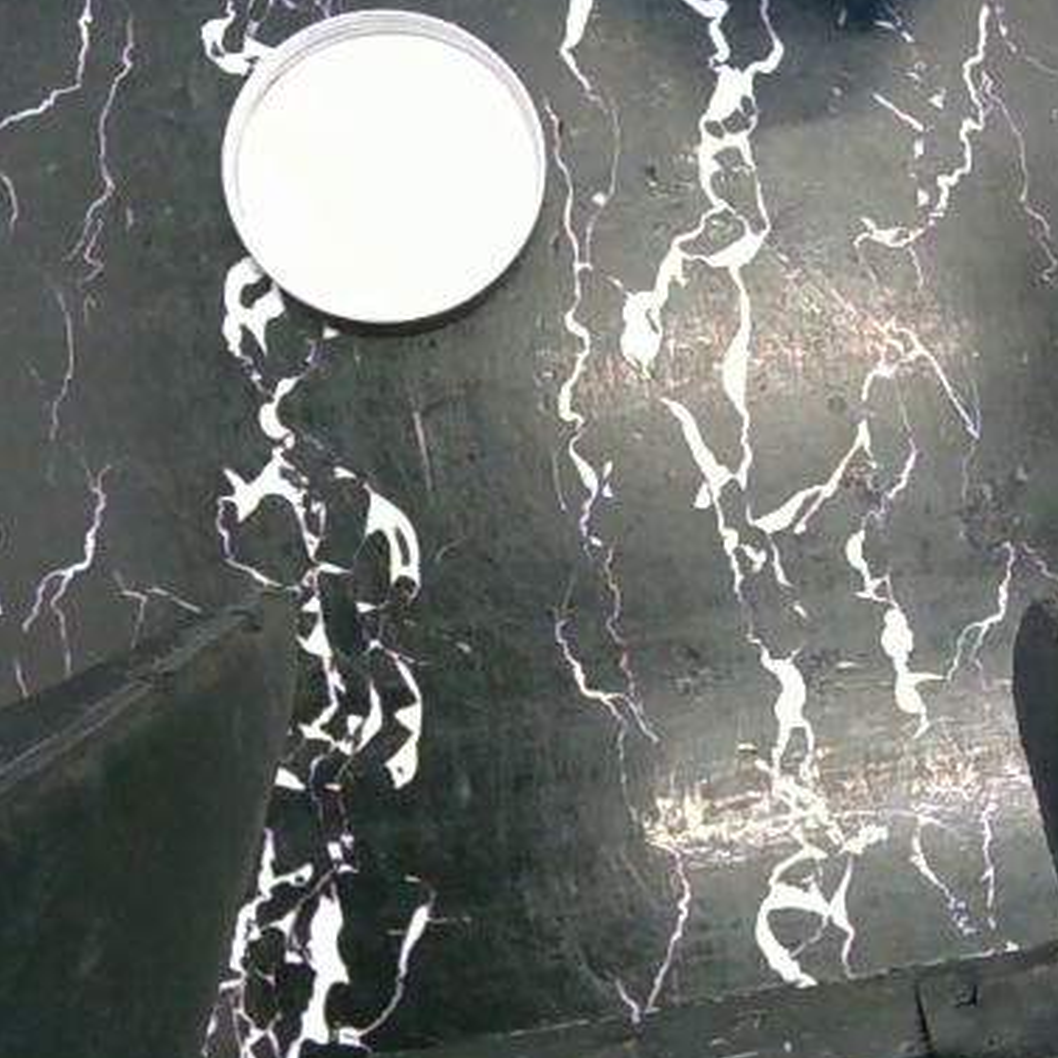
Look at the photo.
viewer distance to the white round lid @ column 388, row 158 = 33.0 centimetres
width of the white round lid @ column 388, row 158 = 8.7 centimetres
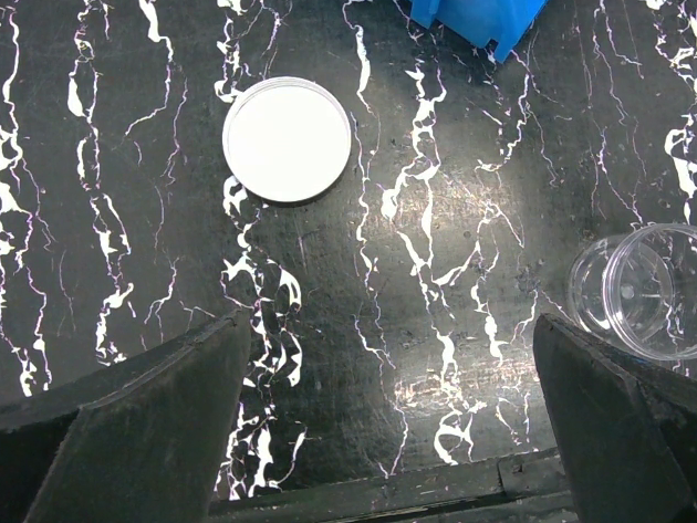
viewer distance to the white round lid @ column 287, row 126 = 32.7 centimetres
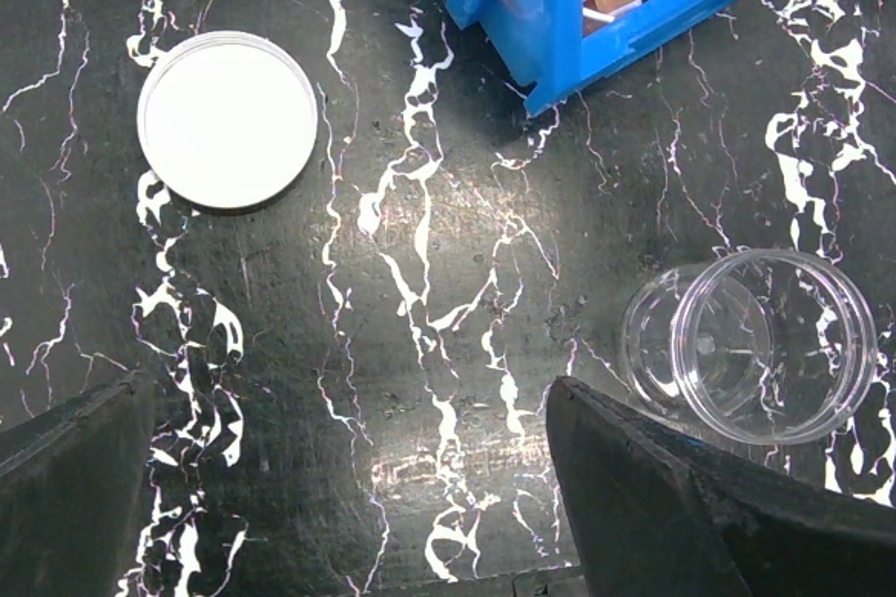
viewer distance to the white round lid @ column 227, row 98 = 32.2 centimetres
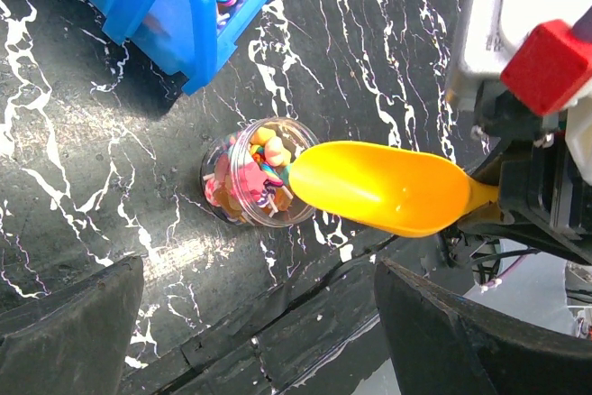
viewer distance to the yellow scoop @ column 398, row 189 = 28.5 centimetres
